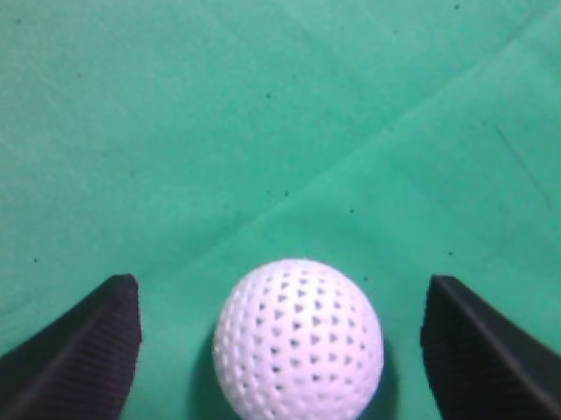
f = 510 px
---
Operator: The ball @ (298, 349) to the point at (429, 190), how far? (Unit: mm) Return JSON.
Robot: {"estimate_mm": 68}
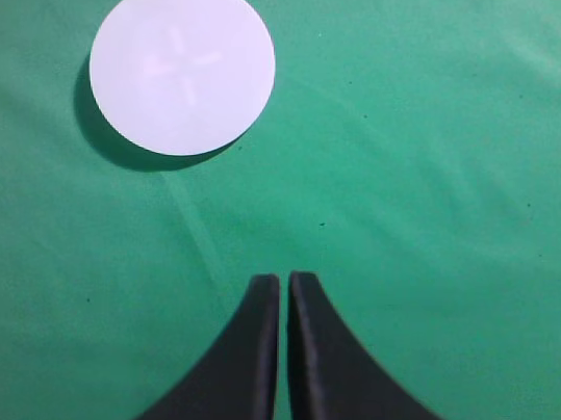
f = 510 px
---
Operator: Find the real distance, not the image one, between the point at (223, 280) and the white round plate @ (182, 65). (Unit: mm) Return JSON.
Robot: {"estimate_mm": 139}
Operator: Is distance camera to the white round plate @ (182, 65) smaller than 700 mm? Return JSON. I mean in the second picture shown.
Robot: {"estimate": true}
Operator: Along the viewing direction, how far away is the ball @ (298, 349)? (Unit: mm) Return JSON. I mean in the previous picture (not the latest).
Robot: {"estimate_mm": 107}
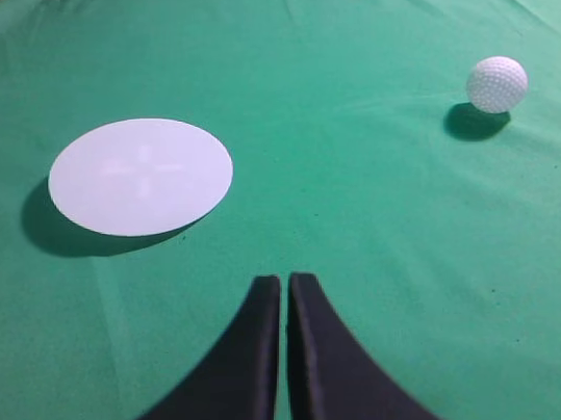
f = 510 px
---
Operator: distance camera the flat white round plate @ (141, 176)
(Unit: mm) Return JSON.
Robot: {"estimate_mm": 339}
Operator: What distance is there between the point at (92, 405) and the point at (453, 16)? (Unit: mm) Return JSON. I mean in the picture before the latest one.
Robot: {"estimate_mm": 323}
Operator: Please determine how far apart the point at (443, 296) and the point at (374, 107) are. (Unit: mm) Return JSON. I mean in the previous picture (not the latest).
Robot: {"estimate_mm": 118}
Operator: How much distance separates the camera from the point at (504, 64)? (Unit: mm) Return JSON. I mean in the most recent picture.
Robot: {"estimate_mm": 346}
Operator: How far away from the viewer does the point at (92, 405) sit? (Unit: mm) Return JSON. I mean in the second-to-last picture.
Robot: {"estimate_mm": 319}
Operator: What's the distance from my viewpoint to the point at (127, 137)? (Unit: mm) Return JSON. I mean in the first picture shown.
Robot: {"estimate_mm": 140}
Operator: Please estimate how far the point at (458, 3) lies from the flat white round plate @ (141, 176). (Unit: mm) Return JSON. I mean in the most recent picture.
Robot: {"estimate_mm": 374}
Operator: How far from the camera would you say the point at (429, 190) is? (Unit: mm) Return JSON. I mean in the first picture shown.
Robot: {"estimate_mm": 150}
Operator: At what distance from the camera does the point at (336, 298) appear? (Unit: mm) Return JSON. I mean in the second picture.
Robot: {"estimate_mm": 304}
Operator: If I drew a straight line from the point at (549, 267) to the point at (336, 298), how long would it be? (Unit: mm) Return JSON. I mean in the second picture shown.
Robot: {"estimate_mm": 119}
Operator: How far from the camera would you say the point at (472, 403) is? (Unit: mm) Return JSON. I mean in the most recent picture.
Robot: {"estimate_mm": 225}
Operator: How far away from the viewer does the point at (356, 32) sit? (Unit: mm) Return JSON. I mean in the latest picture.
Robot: {"estimate_mm": 484}
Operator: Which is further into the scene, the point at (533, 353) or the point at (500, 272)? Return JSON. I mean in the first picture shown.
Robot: {"estimate": "point at (500, 272)"}
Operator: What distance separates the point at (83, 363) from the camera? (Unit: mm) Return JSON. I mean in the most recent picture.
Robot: {"estimate_mm": 252}
